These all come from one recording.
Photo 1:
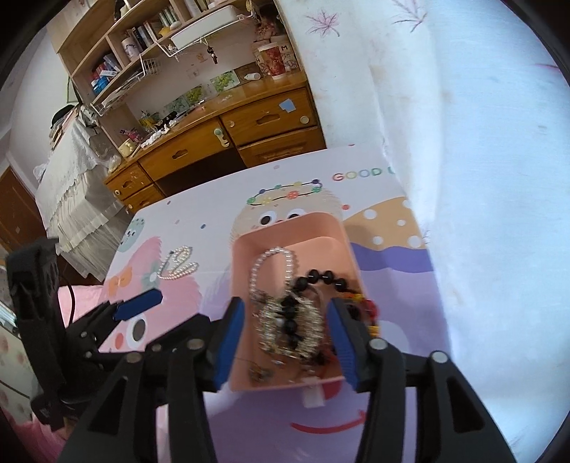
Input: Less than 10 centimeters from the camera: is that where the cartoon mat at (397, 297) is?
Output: No.
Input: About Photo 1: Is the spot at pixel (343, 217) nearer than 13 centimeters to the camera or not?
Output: No.
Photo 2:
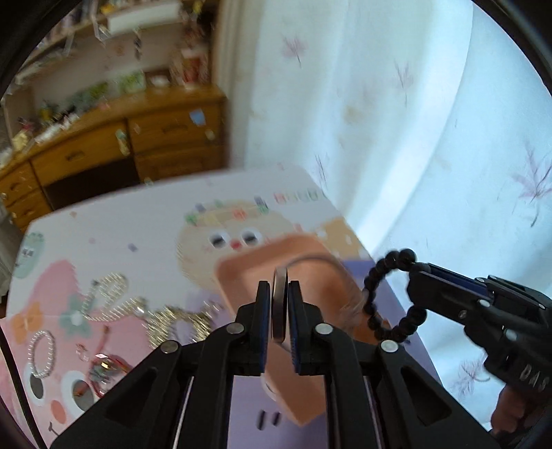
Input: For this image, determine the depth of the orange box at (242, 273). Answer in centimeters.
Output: 24.7 centimeters.
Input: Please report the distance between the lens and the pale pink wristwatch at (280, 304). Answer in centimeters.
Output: 10.7 centimeters.
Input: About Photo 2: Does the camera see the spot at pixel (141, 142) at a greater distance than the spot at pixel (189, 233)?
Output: Yes.
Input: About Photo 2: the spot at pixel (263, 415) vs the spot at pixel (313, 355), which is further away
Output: The spot at pixel (263, 415).
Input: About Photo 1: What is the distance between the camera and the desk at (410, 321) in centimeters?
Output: 18.4 centimeters.
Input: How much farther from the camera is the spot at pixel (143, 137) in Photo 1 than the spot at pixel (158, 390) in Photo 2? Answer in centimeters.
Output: 105.4 centimeters.
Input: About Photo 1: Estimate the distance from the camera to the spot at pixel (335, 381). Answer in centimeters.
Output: 17.5 centimeters.
